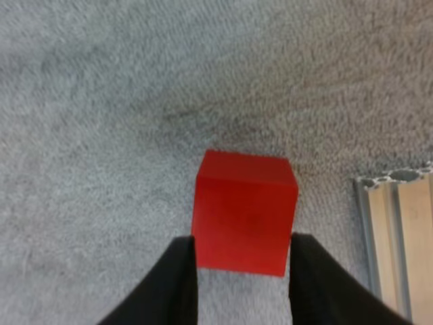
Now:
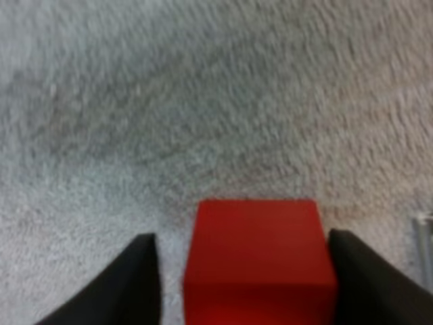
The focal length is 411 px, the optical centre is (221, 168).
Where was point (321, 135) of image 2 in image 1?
[291, 109]
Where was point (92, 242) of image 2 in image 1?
[120, 175]
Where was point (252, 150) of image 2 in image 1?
[243, 115]
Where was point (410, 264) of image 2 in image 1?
[351, 219]
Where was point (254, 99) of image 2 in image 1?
[247, 81]
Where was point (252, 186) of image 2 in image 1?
[240, 144]
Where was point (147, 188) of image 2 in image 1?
[166, 137]
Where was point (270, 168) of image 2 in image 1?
[254, 130]
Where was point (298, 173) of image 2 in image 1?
[273, 135]
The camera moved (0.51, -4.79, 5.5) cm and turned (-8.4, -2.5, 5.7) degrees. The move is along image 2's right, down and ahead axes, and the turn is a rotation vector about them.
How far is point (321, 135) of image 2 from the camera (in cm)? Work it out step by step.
In image 1: (291, 109)
Lens distortion: small
Without the rotation = (291, 109) rotated by (8.4, 2.5, -5.7) degrees = (303, 37)
Disparity in y = 37 - 135 = -98 px
Pixels from centre = 37 - 168 = -131 px
Depth = (focal length * move down - pixels from centre * move ahead) / disparity = (411 * (-4.79) - (-131) * 5.5) / (-98) = (-1968.69 - (-720.5)) / (-98) = -1248.19 / (-98) = 12.7 cm
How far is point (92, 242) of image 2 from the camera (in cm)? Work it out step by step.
In image 1: (120, 175)
Lens distortion: small
Without the rotation = (120, 175) rotated by (8.4, 2.5, -5.7) degrees = (136, 124)
Disparity in y = 124 - 242 = -118 px
Pixels from centre = 124 - 168 = -44 px
Depth = (focal length * move down - pixels from centre * move ahead) / disparity = (411 * (-4.79) - (-44) * 5.5) / (-118) = (-1968.69 - (-242)) / (-118) = -1726.69 / (-118) = 14.6 cm
